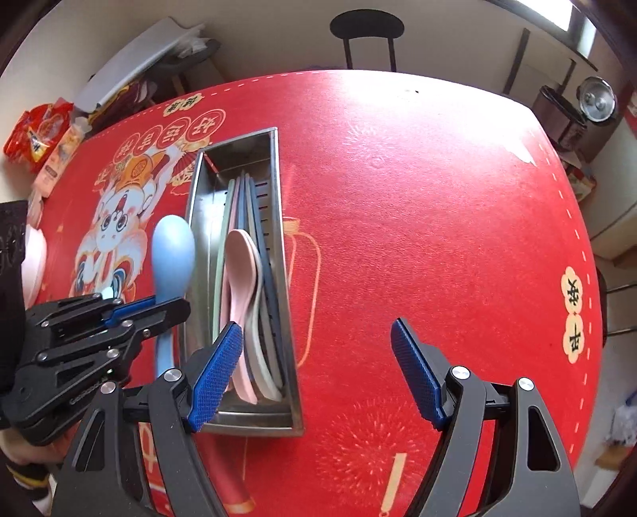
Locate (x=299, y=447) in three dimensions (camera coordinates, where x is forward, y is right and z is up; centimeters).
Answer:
(16.8, -1.2, -15.7)

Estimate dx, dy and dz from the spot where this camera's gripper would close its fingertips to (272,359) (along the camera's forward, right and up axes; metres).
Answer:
(0.054, -0.034, -0.039)

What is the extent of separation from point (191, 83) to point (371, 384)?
1.380 metres

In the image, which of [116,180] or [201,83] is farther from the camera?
[201,83]

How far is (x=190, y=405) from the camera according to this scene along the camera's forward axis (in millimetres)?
64

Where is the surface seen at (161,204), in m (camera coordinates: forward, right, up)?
(0.278, -0.205, 0.081)

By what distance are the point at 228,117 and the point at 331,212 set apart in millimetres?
251

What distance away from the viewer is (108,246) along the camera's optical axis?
0.896 feet

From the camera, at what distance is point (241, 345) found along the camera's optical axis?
117 millimetres

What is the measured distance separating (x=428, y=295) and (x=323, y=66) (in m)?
1.142

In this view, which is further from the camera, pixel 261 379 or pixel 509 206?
pixel 509 206

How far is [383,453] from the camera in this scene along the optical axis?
0.514 feet

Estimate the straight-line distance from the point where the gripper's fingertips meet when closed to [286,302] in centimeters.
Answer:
4.7

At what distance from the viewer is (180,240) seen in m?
0.152

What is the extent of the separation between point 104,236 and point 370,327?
399 mm

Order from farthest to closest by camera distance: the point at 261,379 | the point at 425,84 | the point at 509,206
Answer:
the point at 425,84
the point at 509,206
the point at 261,379

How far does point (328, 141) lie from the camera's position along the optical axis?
0.889 feet

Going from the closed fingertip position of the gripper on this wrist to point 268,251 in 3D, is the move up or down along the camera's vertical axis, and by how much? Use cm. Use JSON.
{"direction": "up", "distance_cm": 4.8}

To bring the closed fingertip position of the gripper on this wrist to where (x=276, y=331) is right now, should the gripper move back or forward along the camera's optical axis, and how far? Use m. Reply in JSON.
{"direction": "forward", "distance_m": 0.061}

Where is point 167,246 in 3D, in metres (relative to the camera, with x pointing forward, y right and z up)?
(0.144, -0.099, 0.012)

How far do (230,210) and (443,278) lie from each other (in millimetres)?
223

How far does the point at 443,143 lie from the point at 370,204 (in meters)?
0.141

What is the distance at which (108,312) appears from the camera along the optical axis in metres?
0.121

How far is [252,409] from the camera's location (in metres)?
0.183

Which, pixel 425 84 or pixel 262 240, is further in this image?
pixel 425 84

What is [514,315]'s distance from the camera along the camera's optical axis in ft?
0.580

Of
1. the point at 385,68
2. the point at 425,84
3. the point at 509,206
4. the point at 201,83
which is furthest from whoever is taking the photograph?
the point at 201,83
